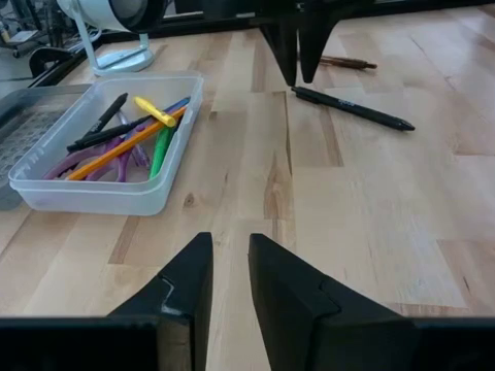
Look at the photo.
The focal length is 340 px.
Prompt: lateral/vertical alignment correction for the black pen near <352, 107>
In centimeters, please.
Response: 14.6 centimetres right, then 1.7 centimetres up

Prompt: If the gripper moves 40 centimetres in the direction it points, is it still short of the black pen near <352, 107>, or not? True or false?
Response: False

Prompt: how far left right up down to get on the brown pen near <347, 62>
In centimeters, please.
Response: 17.9 centimetres right, then 6.2 centimetres up

Prompt: How far ahead along the tool axis is the brown pen near <347, 62> from the TCP, in centimeters?
Response: 36.4 centimetres

